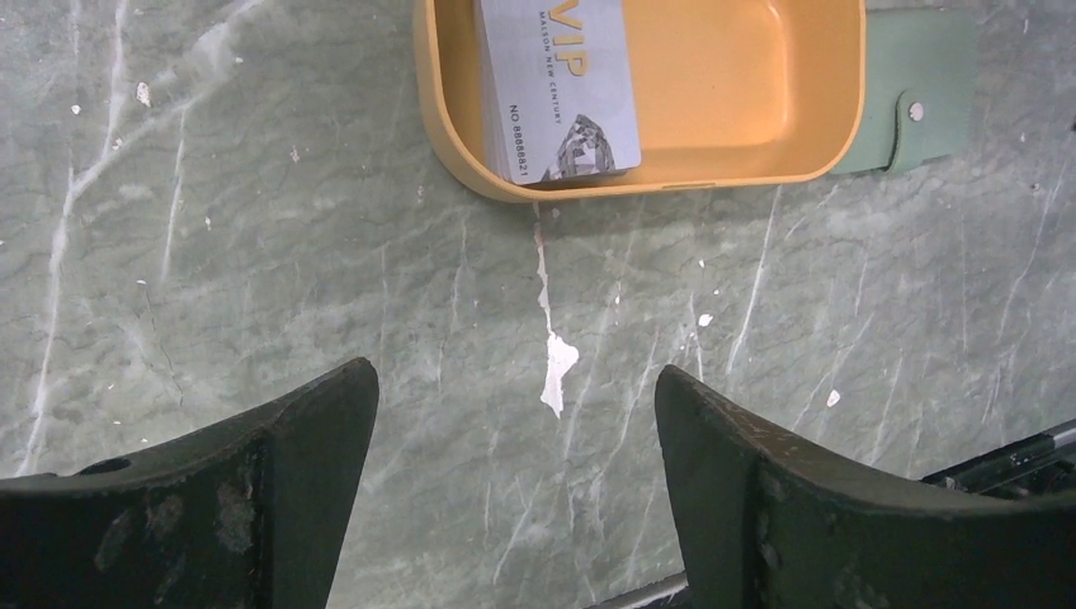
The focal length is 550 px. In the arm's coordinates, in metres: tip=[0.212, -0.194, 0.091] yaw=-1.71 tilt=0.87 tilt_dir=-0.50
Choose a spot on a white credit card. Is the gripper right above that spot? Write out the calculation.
White credit card: at (562, 121)
Spot straight below the gripper: (442, 332)
Offset right in the picture ~ 0.035 m
Offset up in the picture ~ 0.081 m
Picture right, in the arm's axes = (cos(yaw), sin(yaw)) = (cos(-1.71), sin(-1.71)) = (-0.139, -0.990)
Picture up, in the arm's axes = (-sin(yaw), cos(yaw)) = (0.990, -0.139)
Move = offset right * picture right + offset up * picture up = 0.035 * (-0.139, -0.990) + 0.081 * (0.990, -0.139) = (0.075, -0.046) m
New position = tip + move = (0.212, -0.194) + (0.075, -0.046) = (0.287, -0.240) m
Length of the move = sqrt(0.075**2 + (-0.046)**2) = 0.088 m
Lined up (within 0.02 m)? 0.088 >= 0.02, so no
